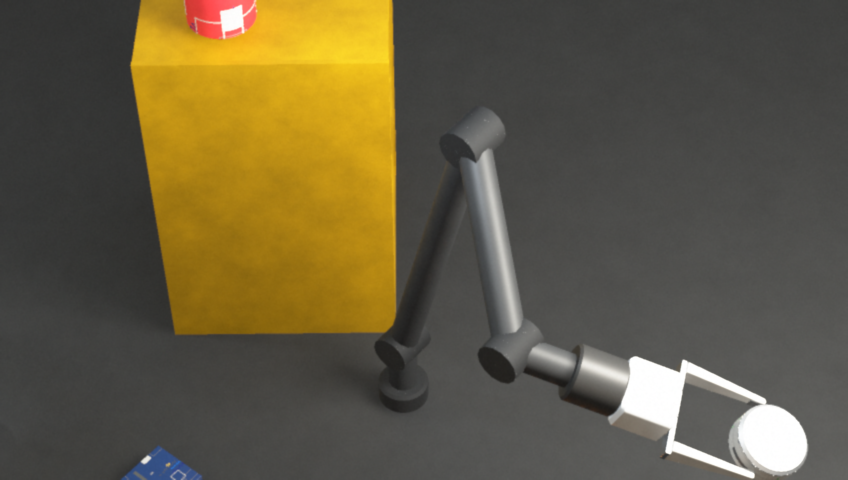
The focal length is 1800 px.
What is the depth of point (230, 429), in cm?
244.7
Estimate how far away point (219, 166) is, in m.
2.316
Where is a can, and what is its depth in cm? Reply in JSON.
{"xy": [768, 443], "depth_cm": 202.0}
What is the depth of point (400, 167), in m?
2.789
